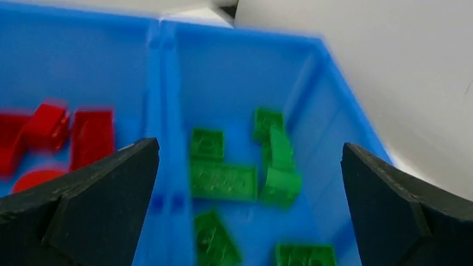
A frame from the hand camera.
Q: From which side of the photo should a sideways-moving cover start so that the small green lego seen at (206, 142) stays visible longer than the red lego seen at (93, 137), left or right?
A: left
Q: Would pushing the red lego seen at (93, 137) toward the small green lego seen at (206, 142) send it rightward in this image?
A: yes
